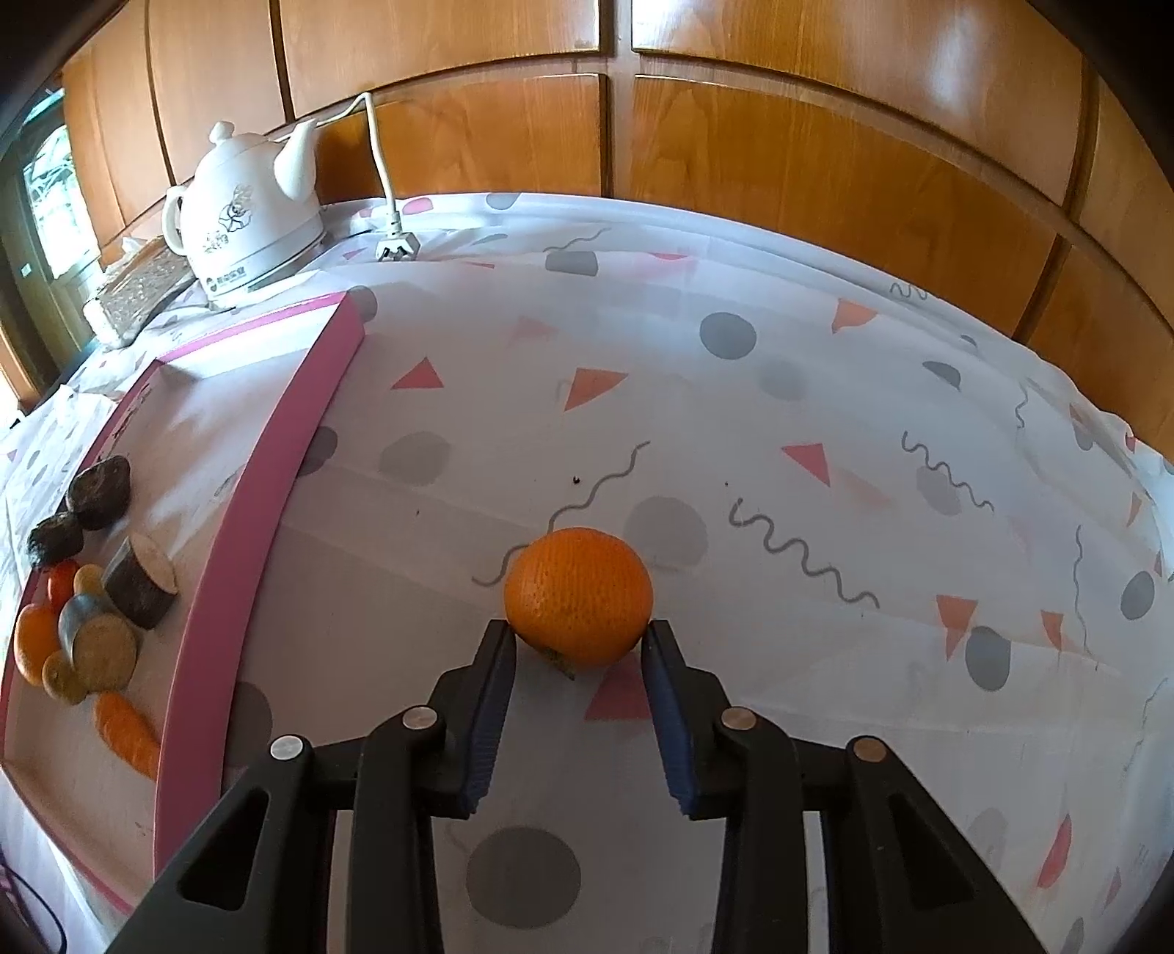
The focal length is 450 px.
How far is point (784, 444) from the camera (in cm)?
18.1
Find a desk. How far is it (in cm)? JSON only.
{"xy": [808, 411], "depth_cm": 19.4}
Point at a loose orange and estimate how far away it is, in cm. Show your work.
Position in the image: (578, 594)
Endpoints: (519, 551), (639, 640)
Size in the image = sqrt((639 - 519)**2 + (640 - 551)**2) = 149 px
True size ~ 3.8 cm
Depth = focal length * true size / size in the image = 450 * 3.8 / 149 = 11.5 cm
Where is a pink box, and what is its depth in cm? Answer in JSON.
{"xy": [257, 499], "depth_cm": 13.3}
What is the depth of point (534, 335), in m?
0.223
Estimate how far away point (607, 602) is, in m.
0.107
